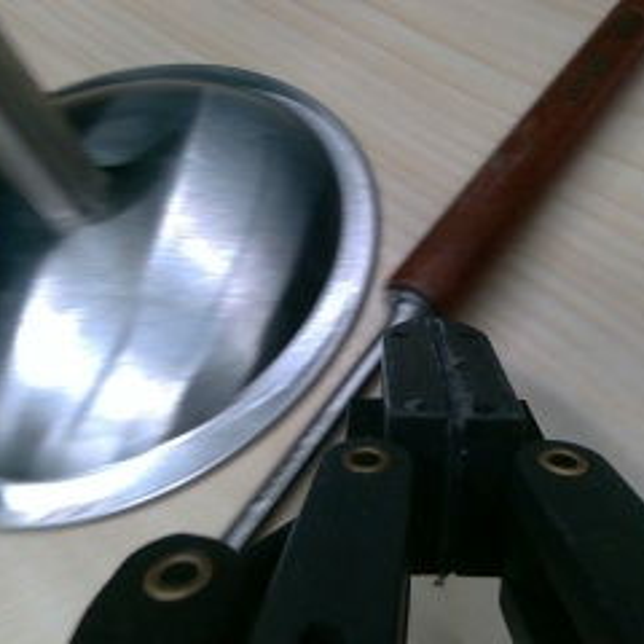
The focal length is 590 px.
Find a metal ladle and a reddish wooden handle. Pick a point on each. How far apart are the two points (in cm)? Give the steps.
Metal ladle: at (97, 309), depth: about 14.5 cm
Reddish wooden handle: at (446, 264), depth: about 13.7 cm
Gap across the image: about 8.6 cm
Depth gap = 14.5 - 13.7 = 0.8 cm
Total distance = sqrt(gap across the image^2 + depth gap^2) = sqrt(8.6^2 + 0.8^2) = 8.6 cm
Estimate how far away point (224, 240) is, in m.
0.152
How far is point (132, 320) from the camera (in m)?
0.143
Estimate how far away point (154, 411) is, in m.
0.133
